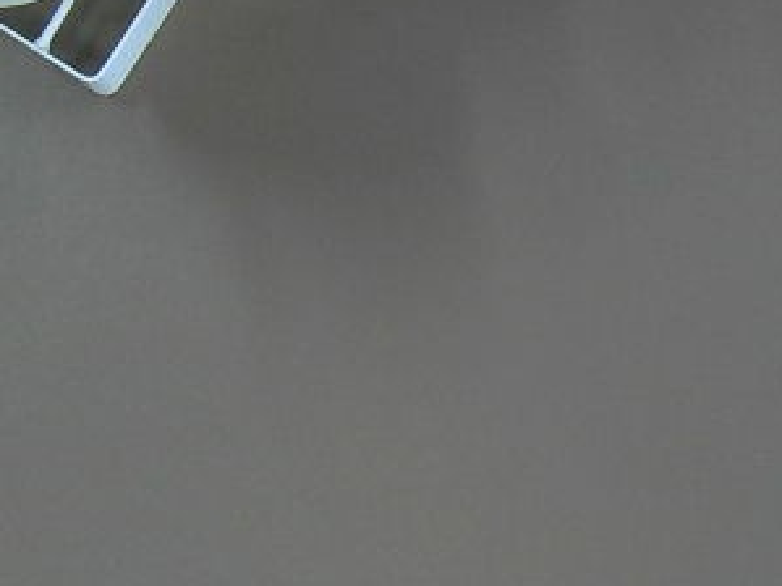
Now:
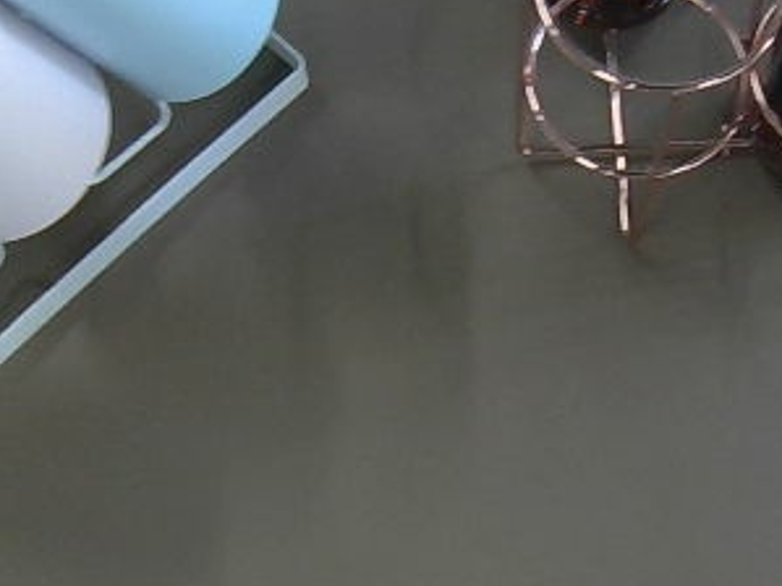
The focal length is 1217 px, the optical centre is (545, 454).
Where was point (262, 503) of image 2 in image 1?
[500, 88]
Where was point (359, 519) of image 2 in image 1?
[608, 90]
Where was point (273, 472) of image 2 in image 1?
[505, 52]
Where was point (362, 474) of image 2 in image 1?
[603, 41]
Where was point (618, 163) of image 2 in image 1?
out of view
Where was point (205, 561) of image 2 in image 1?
[450, 158]
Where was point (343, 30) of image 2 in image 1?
out of view
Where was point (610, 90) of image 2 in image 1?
out of view
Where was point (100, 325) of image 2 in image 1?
out of view
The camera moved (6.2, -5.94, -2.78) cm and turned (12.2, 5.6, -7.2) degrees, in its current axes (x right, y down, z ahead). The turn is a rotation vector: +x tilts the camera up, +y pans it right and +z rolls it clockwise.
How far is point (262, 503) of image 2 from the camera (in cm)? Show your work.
Match in image 1: (500, 88)
Lens distortion: small
Corrected for the turn = (500, 88) rotated by (-12.2, -5.6, 7.2) degrees = (413, 346)
Parallax in y = 346 - 503 = -157 px
Pixels from centre = 346 - 454 = -108 px
Depth = (focal length · move down - pixels from centre · move ahead) / parallax = (1217 · (-5.94) - (-108) · (-2.78)) / (-157) = (-7228.98 - 300.24) / (-157) = -7529.22 / (-157) = 48.0 cm
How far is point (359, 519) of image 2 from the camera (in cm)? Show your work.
Match in image 1: (608, 90)
Lens distortion: small
Corrected for the turn = (608, 90) rotated by (-12.2, -5.6, 7.2) degrees = (516, 362)
Parallax in x = 516 - 359 = 157 px
Pixels from centre = 516 - 545 = -29 px
Depth = (focal length · move right - pixels from centre · move ahead) / parallax = (1217 · 6.2 - (-29) · (-2.78)) / 157 = (7545.4 - 80.62) / 157 = 7464.78 / 157 = 47.5 cm
